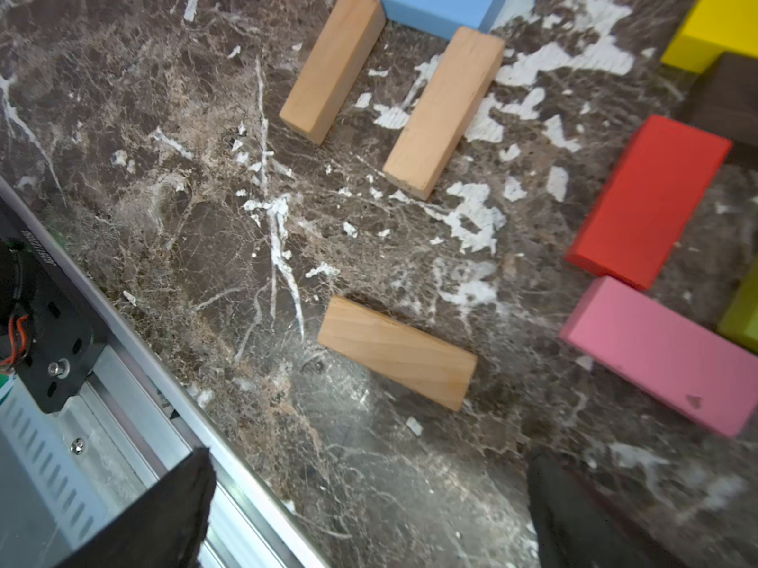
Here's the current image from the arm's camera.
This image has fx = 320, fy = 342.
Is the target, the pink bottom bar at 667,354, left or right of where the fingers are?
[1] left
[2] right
2
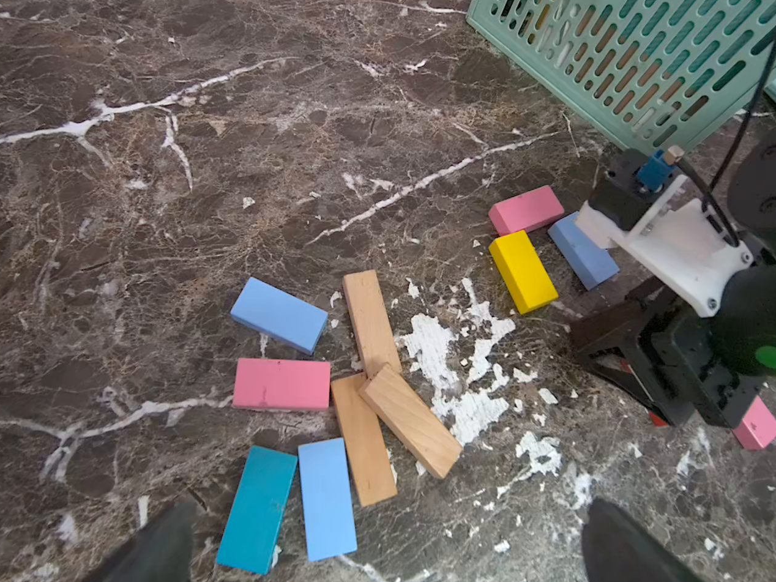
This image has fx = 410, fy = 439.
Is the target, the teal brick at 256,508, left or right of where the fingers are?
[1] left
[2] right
1
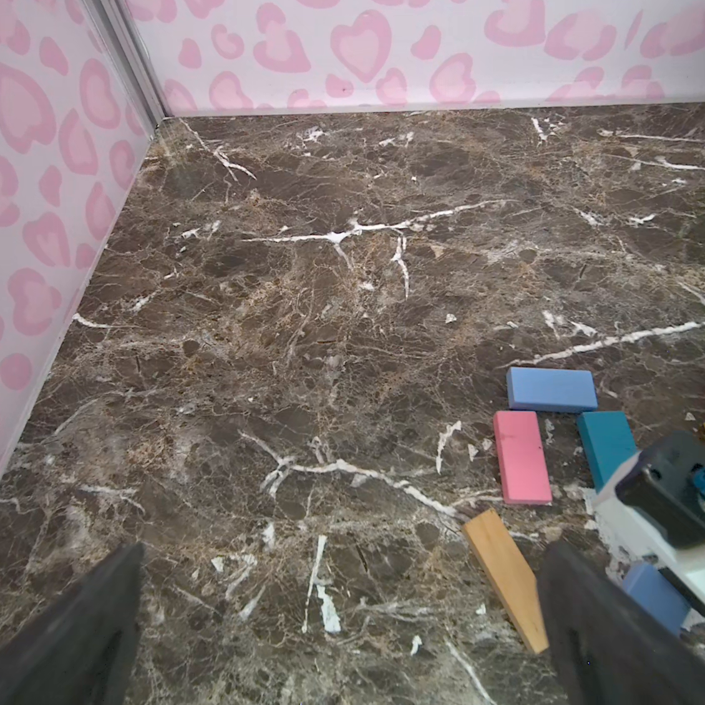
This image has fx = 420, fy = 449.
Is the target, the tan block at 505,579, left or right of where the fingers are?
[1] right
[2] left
1
